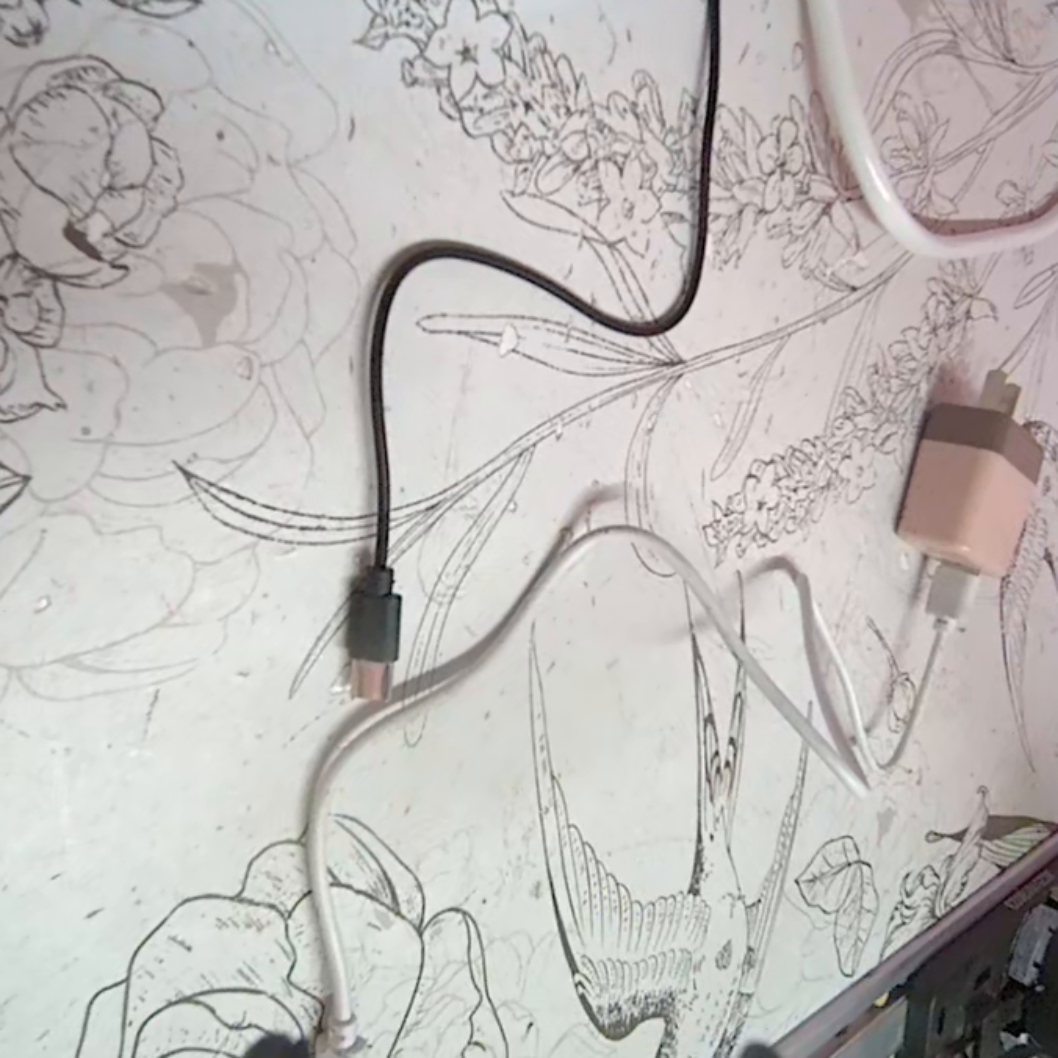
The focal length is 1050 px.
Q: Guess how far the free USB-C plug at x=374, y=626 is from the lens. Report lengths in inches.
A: 8.1 inches
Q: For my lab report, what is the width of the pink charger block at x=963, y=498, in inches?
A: 1.6 inches
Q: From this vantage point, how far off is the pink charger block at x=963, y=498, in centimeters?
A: 33.5 centimeters
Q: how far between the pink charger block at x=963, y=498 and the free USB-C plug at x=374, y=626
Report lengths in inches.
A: 8.5 inches
